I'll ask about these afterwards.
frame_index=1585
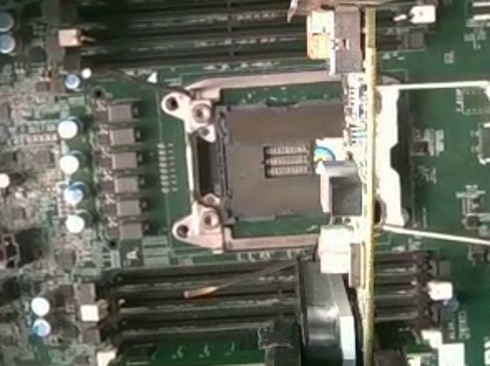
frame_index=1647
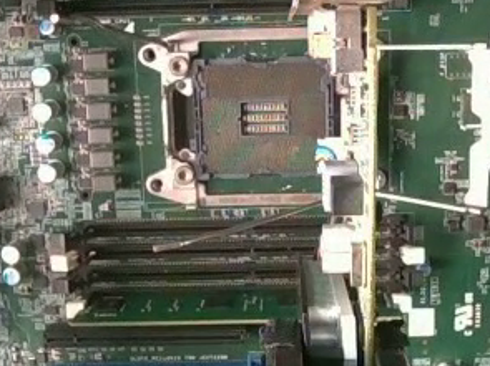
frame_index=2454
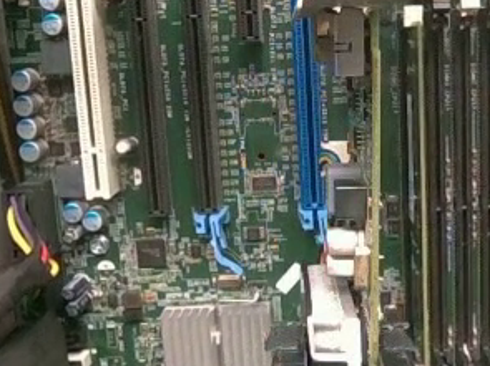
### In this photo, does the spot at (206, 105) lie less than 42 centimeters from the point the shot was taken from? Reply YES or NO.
YES.

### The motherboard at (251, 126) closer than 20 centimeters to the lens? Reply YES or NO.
NO.

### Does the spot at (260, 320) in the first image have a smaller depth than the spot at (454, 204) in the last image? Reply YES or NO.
NO.

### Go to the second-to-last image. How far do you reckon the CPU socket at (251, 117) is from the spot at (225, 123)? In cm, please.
1.2 centimeters.

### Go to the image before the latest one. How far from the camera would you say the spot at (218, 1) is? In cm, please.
27.0 centimeters.

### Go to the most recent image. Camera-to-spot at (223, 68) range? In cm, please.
25.2 centimeters.

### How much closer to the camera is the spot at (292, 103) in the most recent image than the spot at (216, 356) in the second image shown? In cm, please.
5.0 centimeters.

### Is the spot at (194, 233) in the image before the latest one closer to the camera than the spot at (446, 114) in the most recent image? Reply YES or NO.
NO.

